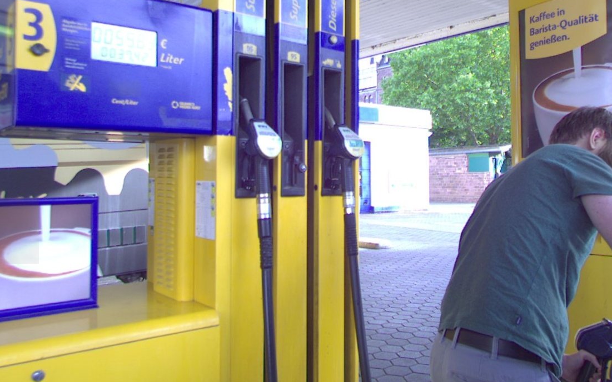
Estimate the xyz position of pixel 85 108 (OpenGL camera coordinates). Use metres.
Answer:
(-0.48, 0.17, -1.21)

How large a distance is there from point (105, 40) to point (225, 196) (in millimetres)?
21030

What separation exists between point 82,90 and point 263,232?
13.8 meters

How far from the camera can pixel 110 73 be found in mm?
1465

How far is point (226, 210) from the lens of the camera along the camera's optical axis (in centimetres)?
2159

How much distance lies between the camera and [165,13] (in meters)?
1.35

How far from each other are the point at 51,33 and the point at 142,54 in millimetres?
264

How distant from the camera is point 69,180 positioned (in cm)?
499

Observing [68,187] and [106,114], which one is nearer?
[106,114]

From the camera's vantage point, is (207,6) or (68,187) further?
(68,187)

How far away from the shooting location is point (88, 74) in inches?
48.5

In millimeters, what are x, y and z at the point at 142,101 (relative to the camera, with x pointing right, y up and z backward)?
(-373, 198, -1270)

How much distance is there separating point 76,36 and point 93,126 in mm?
226

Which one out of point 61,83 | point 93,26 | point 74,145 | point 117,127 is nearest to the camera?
point 93,26

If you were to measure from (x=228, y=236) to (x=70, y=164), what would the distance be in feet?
28.9

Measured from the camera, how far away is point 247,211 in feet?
68.9

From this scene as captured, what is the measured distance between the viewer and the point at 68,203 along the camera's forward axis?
5.02m

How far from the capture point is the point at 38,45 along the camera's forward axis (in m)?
1.32

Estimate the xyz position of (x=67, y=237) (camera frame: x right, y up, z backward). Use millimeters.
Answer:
(-2125, -398, -5040)

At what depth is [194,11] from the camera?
137cm

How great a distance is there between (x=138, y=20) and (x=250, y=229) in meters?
14.5

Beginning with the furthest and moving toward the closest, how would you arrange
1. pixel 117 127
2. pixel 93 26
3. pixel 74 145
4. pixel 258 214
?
pixel 258 214
pixel 74 145
pixel 117 127
pixel 93 26
